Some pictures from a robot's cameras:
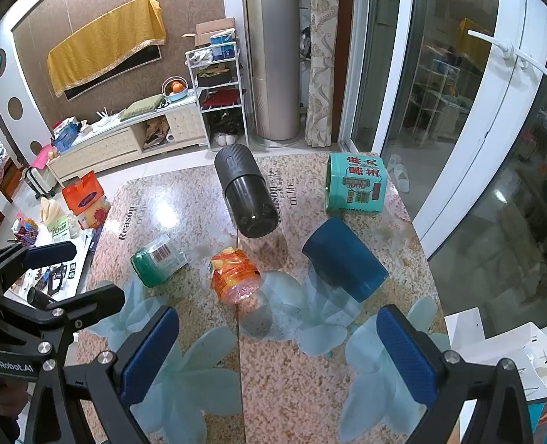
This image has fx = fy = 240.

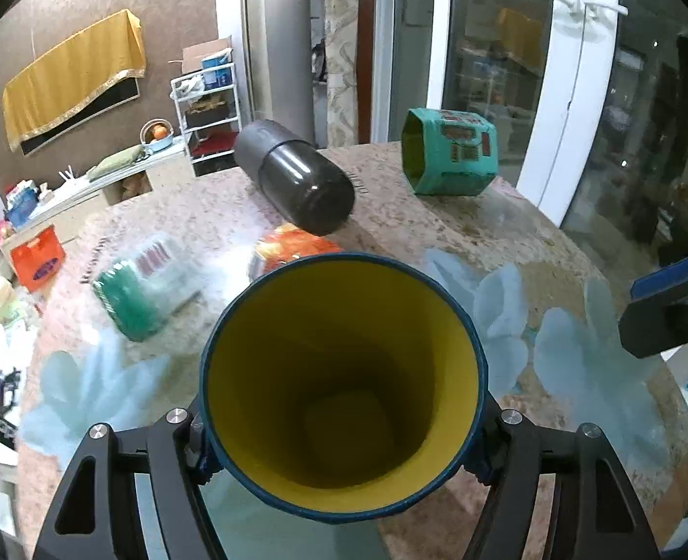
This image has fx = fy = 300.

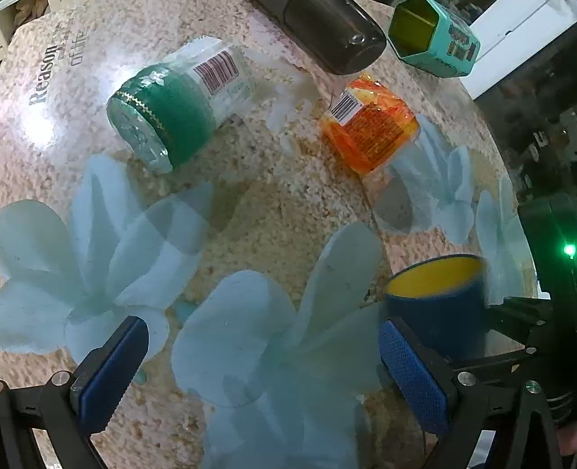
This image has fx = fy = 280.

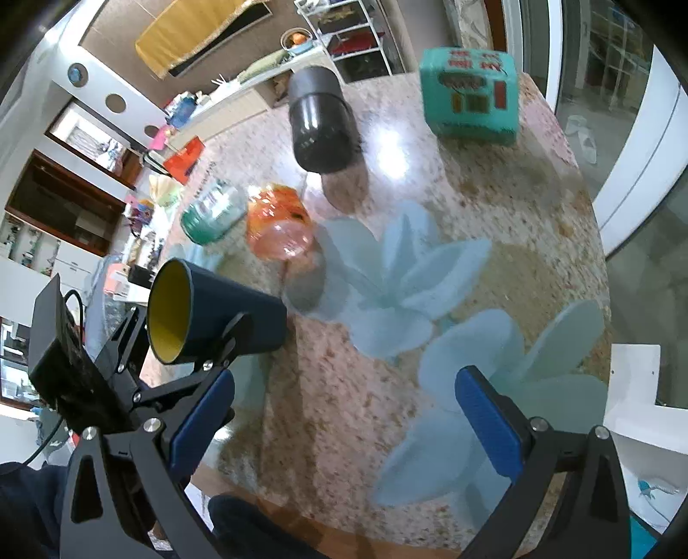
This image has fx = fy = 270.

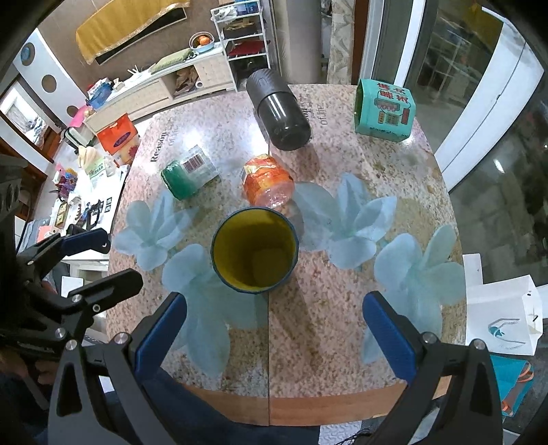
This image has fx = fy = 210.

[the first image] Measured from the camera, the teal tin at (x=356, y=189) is 0.341 m away.
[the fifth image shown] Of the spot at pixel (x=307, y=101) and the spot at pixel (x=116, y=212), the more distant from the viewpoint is the spot at pixel (x=116, y=212).
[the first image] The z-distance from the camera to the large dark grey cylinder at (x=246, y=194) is 0.362 m.
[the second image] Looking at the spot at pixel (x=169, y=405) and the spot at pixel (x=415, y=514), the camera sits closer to the spot at pixel (x=415, y=514).
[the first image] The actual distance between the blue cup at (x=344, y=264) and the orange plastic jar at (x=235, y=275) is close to 0.140 m.
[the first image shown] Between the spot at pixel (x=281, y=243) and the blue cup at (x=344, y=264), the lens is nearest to the blue cup at (x=344, y=264).
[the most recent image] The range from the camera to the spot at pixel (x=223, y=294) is 0.276 m.
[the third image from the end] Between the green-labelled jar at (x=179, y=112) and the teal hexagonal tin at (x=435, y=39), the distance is 0.301 m.
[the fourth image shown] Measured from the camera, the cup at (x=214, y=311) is 0.155 m away.
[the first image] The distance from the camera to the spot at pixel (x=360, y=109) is 1.461 m.
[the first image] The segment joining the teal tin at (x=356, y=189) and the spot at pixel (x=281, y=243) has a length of 0.146 m.
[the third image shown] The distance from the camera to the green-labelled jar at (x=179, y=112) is 0.120 m.
